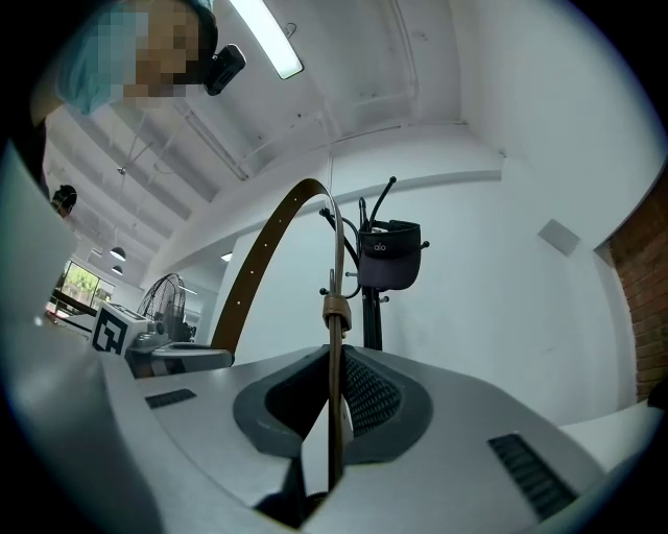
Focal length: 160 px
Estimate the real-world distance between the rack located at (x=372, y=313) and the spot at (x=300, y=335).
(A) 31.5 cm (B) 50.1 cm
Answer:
(B) 50.1 cm
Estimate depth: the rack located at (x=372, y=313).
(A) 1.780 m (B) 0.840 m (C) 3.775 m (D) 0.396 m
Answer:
(D) 0.396 m
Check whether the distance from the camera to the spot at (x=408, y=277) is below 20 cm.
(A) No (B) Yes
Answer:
(A) No
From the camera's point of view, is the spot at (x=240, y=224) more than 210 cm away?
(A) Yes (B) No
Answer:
(B) No
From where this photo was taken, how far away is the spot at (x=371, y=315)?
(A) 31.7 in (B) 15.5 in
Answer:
(B) 15.5 in
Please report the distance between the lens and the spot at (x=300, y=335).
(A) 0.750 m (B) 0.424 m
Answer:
(A) 0.750 m
